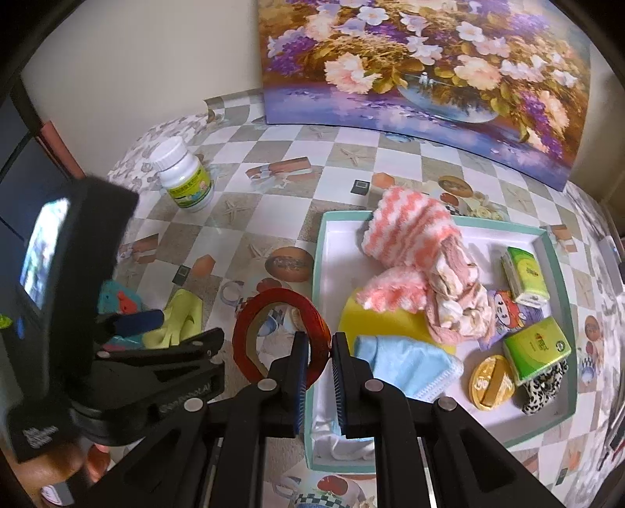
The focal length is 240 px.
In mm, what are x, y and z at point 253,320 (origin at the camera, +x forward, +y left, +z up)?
(127, 35, -25)

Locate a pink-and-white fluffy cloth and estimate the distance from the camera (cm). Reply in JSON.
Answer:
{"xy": [406, 234], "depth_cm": 19.9}

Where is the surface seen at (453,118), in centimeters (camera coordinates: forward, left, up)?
(27.3, -21.6, 24.7)

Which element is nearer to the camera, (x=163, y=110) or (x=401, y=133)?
(x=401, y=133)

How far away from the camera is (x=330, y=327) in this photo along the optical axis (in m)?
0.21

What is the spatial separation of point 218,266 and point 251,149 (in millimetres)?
220

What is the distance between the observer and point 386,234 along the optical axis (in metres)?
0.22

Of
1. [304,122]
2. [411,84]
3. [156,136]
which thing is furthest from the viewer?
[156,136]

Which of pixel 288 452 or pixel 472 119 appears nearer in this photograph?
pixel 288 452

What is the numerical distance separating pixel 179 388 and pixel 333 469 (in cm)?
13.5

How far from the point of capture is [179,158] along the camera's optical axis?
225 mm

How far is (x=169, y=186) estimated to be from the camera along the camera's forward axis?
0.809ft

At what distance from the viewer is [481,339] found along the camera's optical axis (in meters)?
0.17

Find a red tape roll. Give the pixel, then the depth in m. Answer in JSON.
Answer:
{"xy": [273, 332], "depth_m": 0.220}

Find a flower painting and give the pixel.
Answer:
(422, 70)

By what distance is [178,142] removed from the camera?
21.7cm

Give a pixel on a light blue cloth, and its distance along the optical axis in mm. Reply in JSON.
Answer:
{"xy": [402, 363], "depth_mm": 132}

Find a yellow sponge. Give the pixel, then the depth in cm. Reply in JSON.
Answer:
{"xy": [374, 317], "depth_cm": 17.7}

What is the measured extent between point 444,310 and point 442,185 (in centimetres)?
21.1

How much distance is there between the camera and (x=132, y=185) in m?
0.37

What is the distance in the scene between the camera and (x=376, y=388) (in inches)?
3.03

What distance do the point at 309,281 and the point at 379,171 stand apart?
0.18 metres

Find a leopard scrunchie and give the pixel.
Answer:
(543, 386)
